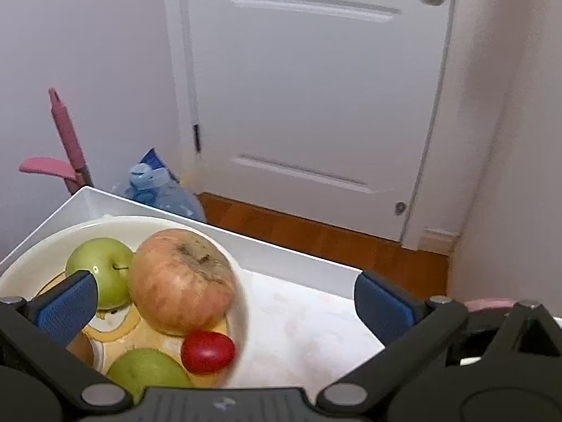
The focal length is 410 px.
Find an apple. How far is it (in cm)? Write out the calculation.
Location: (182, 280)
Edges: (141, 244), (218, 321)
Span in the image = √((218 − 141)² + (321 − 244)²) = 109 px
Physical span ≈ 7.1 cm
Depth = focal length × physical span / span in the image = 410 × 7.1 / 109 = 26.7 cm
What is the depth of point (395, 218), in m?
1.284
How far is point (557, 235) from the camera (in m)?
0.473
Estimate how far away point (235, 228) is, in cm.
146.7
